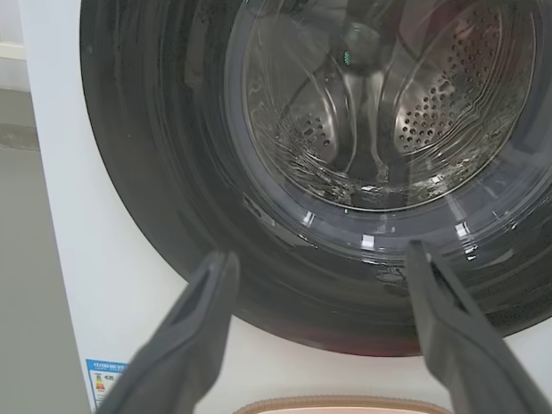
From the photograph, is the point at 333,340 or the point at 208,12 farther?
the point at 333,340

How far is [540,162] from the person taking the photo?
355 millimetres

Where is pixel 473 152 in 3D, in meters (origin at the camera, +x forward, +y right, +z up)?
(0.381, 0.181, 0.050)

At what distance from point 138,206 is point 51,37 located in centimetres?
13.6

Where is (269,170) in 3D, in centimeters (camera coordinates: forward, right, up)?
(39.1, -0.5, 3.2)

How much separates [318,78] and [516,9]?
0.534 feet

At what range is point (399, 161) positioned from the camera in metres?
0.395

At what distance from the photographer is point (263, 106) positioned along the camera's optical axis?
1.197 ft

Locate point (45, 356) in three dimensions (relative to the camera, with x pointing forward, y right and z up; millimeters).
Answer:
(640, -308, -200)

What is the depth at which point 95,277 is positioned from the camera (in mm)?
434

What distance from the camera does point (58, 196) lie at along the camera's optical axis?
38.9 centimetres

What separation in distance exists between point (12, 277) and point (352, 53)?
0.685 metres

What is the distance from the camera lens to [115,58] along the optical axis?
0.967 feet

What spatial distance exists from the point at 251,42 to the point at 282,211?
0.480 ft

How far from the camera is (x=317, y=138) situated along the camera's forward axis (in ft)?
1.272

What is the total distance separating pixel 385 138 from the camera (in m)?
0.385

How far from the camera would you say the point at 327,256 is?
399 millimetres

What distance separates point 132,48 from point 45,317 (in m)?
0.541

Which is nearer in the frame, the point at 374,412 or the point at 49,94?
the point at 49,94

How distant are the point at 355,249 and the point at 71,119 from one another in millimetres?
258
